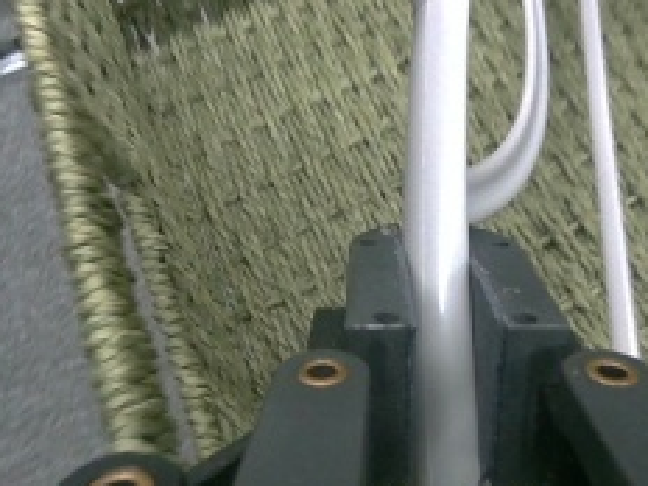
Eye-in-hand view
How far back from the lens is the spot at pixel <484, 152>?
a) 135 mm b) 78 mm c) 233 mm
c)
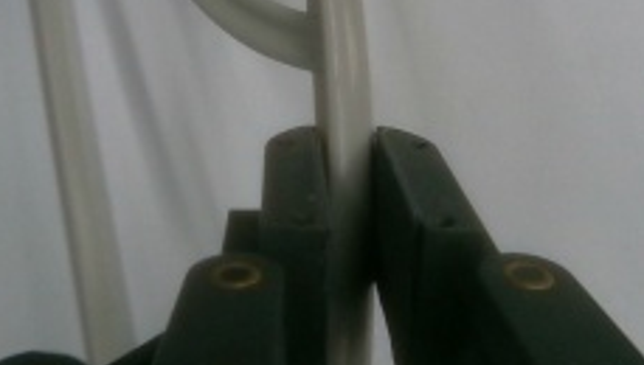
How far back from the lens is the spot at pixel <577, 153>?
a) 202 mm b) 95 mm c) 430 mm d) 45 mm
a)
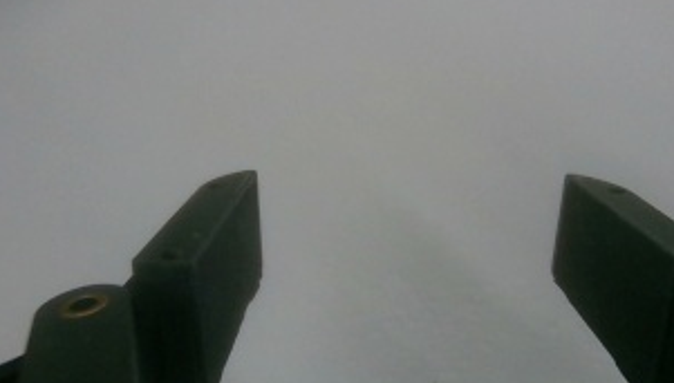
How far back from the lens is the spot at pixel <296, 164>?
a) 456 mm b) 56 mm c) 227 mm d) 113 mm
c)
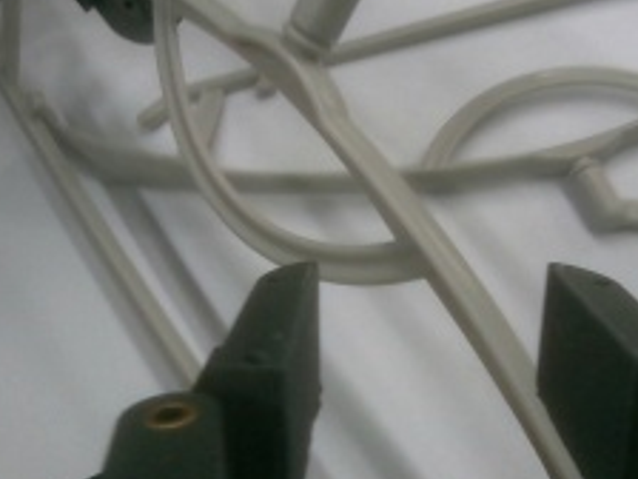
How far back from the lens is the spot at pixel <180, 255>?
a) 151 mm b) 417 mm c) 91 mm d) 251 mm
d)
